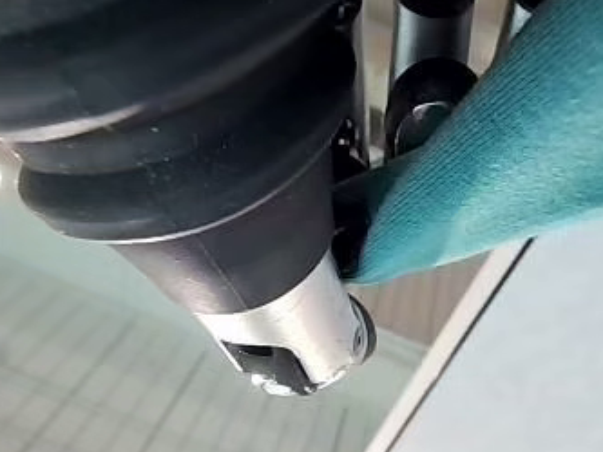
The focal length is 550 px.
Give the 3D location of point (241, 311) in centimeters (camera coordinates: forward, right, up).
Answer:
(6.7, -0.7, -1.1)

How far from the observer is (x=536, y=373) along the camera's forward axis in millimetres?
575

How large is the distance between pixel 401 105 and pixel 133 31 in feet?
0.274

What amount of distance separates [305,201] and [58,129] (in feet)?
0.080

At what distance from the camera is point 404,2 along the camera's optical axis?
10.3 centimetres

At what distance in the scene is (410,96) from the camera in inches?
4.49

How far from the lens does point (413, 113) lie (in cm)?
11.6

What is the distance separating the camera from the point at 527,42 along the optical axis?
0.202 ft

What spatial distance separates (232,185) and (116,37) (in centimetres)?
1.6

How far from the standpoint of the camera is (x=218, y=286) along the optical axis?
0.063 metres

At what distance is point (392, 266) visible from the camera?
0.276 ft

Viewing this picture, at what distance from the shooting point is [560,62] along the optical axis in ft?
0.186

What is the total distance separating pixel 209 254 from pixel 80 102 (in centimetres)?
2.1

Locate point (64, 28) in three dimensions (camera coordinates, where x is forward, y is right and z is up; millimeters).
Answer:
(43, -18, 15)

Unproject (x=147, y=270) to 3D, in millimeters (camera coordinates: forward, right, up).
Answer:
(65, -18, -5)

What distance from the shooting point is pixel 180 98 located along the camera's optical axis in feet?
0.151

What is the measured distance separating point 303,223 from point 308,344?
2.3 centimetres
